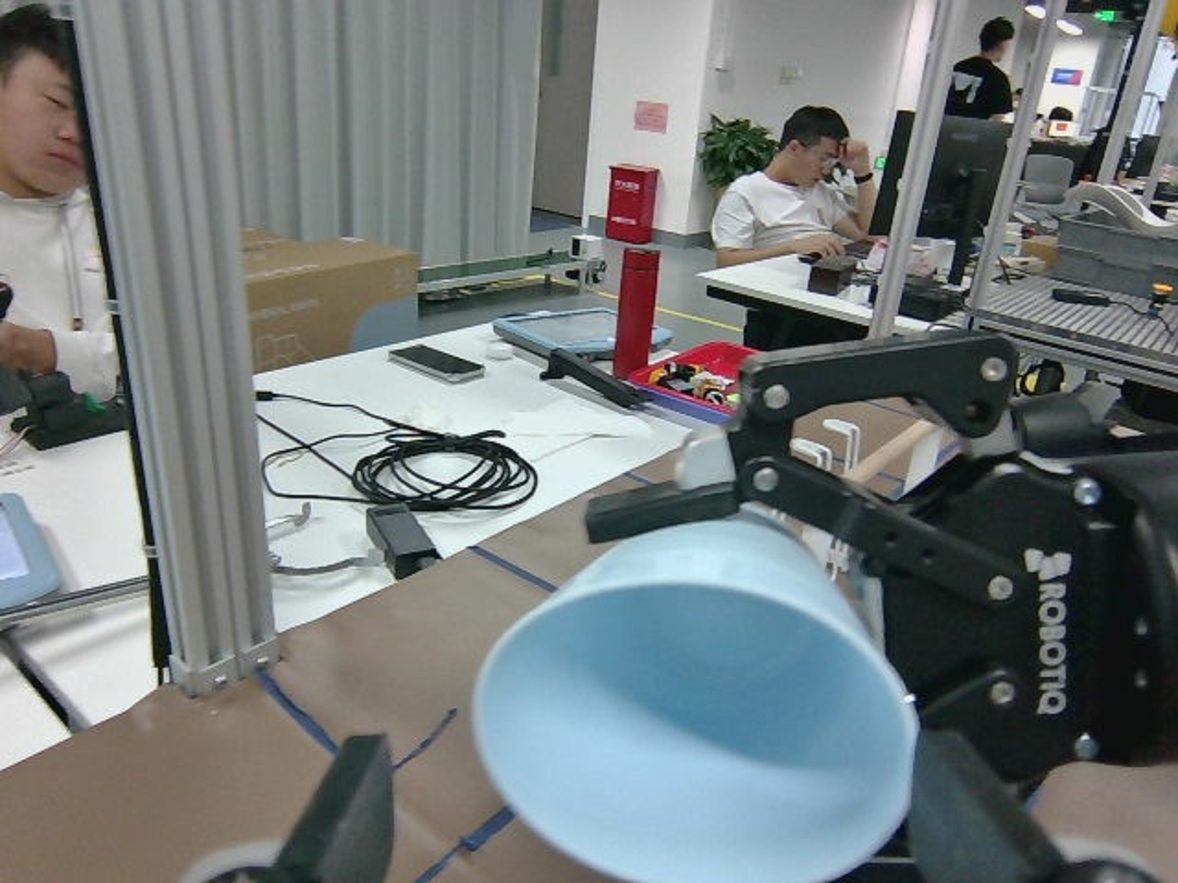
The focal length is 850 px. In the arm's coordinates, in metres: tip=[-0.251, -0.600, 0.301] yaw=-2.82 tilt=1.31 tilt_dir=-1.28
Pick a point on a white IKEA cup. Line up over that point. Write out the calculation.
White IKEA cup: pixel (692, 718)
Going straight down, the gripper lands at: (643, 867)
Gap right in the image ≈ 0.014 m
Gap up in the image ≈ 0.042 m
Image right, in the arm's axes = (cos(yaw), sin(yaw)) = (cos(-2.82), sin(-2.82)) = (-0.949, -0.316)
Image up, in the arm's axes = (-sin(yaw), cos(yaw)) = (0.316, -0.949)
Move = gap right · image right + gap up · image up = 0.014 · (-0.949, -0.316) + 0.042 · (0.316, -0.949) = (0.000, -0.044) m
Target = tip + move = (-0.251, -0.600) + (0.000, -0.044) = (-0.251, -0.644) m
Distance to move = √(0.000² + (-0.044)²) = 0.044 m
Lined up before moving (within 0.02 m)? 0.044 ≥ 0.02, so no
